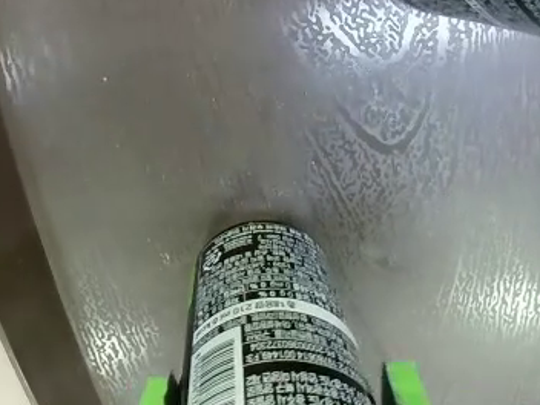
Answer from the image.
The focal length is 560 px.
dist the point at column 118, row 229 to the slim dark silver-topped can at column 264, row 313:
8.6 centimetres
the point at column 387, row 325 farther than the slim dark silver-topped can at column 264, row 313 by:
8.7 centimetres
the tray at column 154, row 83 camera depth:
18.1 centimetres
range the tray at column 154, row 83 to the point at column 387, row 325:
13.5 centimetres
